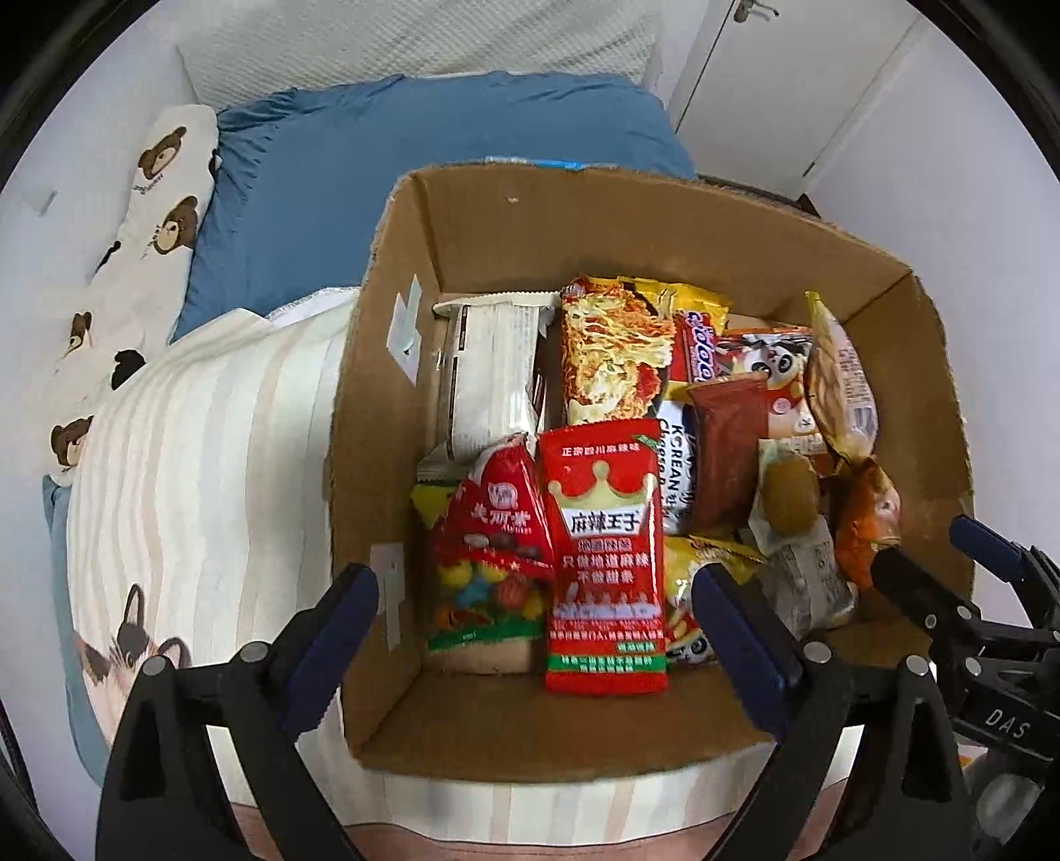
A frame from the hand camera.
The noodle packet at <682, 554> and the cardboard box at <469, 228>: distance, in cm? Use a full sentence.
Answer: The actual distance between the noodle packet at <682, 554> and the cardboard box at <469, 228> is close to 19.0 centimeters.
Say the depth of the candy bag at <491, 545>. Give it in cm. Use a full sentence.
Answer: The candy bag at <491, 545> is at a depth of 16.2 centimeters.
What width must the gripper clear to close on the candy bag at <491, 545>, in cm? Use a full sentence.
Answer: The real width of the candy bag at <491, 545> is roughly 5.2 centimeters.
